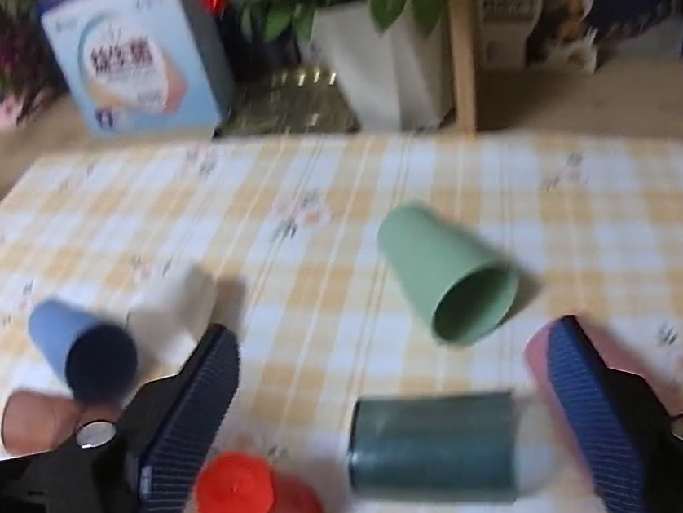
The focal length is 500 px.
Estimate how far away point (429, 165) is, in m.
0.52
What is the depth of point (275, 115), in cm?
69.9
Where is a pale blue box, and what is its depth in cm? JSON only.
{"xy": [141, 55], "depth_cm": 63.8}
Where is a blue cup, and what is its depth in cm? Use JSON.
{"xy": [91, 350], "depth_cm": 33.7}
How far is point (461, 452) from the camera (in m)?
0.23
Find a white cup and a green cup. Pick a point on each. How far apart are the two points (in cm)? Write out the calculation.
White cup: pixel (168, 317), depth ≈ 33.6 cm
Green cup: pixel (448, 266), depth ≈ 32.5 cm
Difference in the image plane ≈ 20.4 cm
Depth difference = 33.6 − 32.5 = 1.1 cm
Distance = √(difference in the image plane² + depth difference²) = √(20.4² + 1.1²) = 20.4 cm
